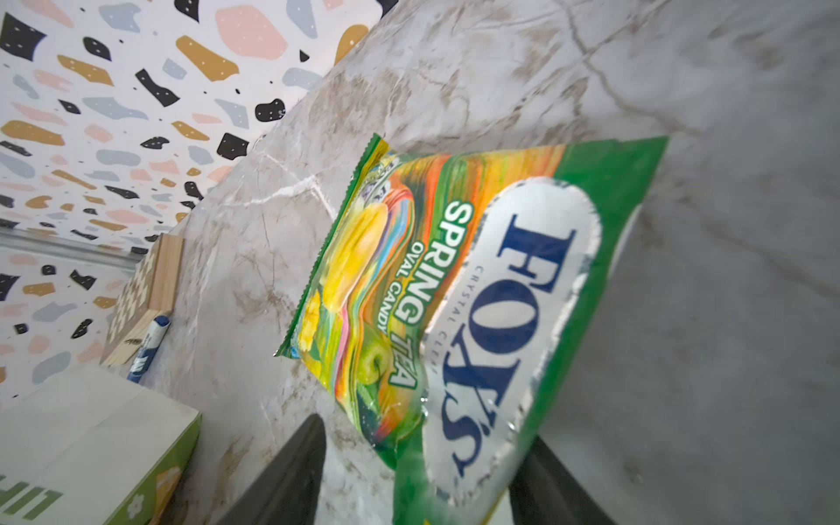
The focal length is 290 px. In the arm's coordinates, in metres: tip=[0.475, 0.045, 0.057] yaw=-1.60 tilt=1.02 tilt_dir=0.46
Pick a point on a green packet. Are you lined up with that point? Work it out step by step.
Green packet: at (462, 270)
Going straight down, the gripper lands at: (419, 428)
Gap right in the picture ≈ 0.022 m
Gap up in the picture ≈ 0.046 m
Picture right, in the arm's axes = (cos(yaw), sin(yaw)) = (cos(-1.60), sin(-1.60)) = (-0.029, -1.000)
Picture up, in the arm's axes = (-sin(yaw), cos(yaw)) = (1.000, -0.029)
Move = gap right × picture right + gap up × picture up = 0.022 × (-0.029, -1.000) + 0.046 × (1.000, -0.029) = (0.045, -0.023) m
New position = tip + move = (0.475, 0.045) + (0.045, -0.023) = (0.520, 0.022) m
Distance to move = √(0.045² + (-0.023)²) = 0.051 m
Lined up (within 0.02 m)? 0.051 ≥ 0.02, so no
